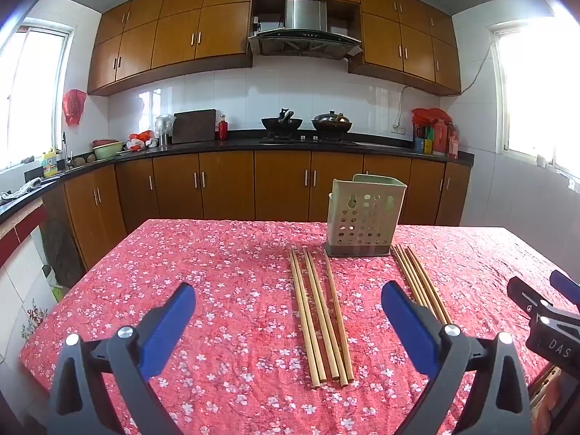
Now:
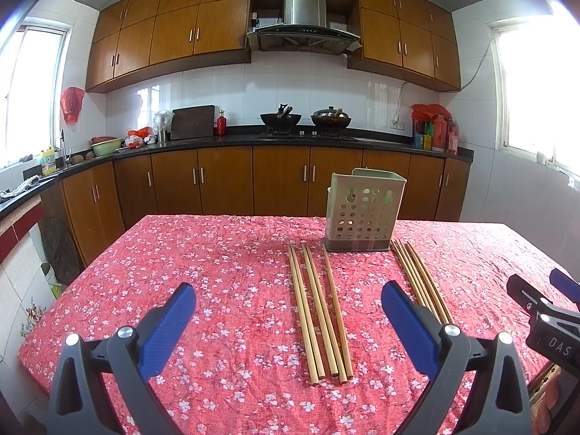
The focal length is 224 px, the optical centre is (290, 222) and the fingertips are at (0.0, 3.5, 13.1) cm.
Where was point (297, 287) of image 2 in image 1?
[299, 292]
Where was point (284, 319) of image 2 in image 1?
[286, 324]
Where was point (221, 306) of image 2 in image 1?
[224, 310]
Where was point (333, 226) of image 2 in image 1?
[334, 232]
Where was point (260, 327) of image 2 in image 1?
[262, 331]
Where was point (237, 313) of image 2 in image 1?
[240, 317]
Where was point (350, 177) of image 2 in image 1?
[351, 183]
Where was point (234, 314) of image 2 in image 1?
[237, 318]
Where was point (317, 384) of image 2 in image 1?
[318, 387]
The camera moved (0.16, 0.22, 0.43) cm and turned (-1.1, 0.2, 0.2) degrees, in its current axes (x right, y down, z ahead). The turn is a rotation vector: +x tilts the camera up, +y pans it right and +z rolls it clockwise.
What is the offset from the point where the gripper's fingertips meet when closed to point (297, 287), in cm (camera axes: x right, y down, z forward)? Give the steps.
In image 1: (299, 292)
Lens distortion: small
Without the rotation = (299, 292) rotated by (1.1, -0.2, -0.2) degrees = (298, 287)
Disparity in x = 298 - 297 = 1 px, too small to triangulate
Depth by eye ≈ 30.0 cm
Right of the camera ≈ 1.1 cm
Down from the camera ≈ 8.9 cm
From the fingertips = (right, down, depth) - fingertips = (1.1, 8.9, 30.0) - (0.0, 3.5, 13.1) = (1.1, 5.4, 16.9) cm
Between the fingers? no
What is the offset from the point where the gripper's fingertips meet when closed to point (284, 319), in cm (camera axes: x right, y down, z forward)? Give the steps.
In image 1: (286, 324)
Lens distortion: small
Without the rotation = (286, 324) rotated by (1.1, -0.2, -0.2) degrees = (286, 319)
Disparity in x = 286 - 284 = 2 px, too small to triangulate
Depth by eye ≈ 25.2 cm
Right of the camera ≈ -0.6 cm
Down from the camera ≈ 11.7 cm
From the fingertips = (right, down, depth) - fingertips = (-0.6, 11.7, 25.2) - (0.0, 3.5, 13.1) = (-0.6, 8.2, 12.1) cm
Between the fingers? no
